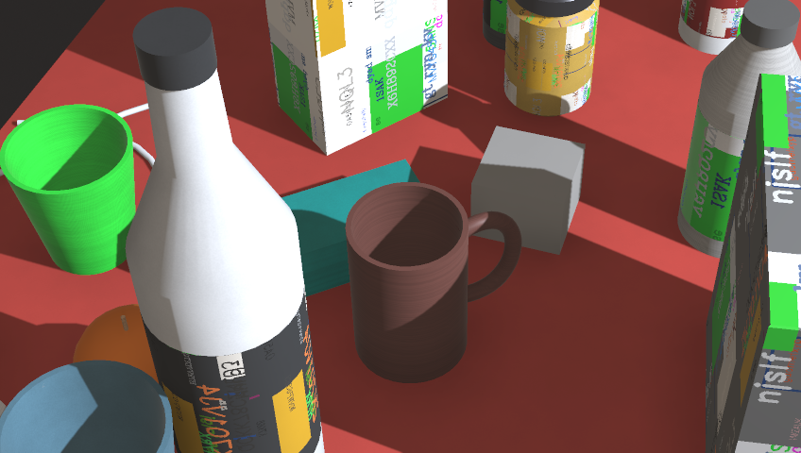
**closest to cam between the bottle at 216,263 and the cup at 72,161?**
the bottle

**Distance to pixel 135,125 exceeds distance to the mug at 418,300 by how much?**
21.2 cm

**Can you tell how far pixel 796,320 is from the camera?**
54.4 cm

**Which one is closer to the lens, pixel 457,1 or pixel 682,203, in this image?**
pixel 682,203

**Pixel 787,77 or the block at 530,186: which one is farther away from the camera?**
the block at 530,186

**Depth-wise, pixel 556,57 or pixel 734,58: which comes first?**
pixel 734,58

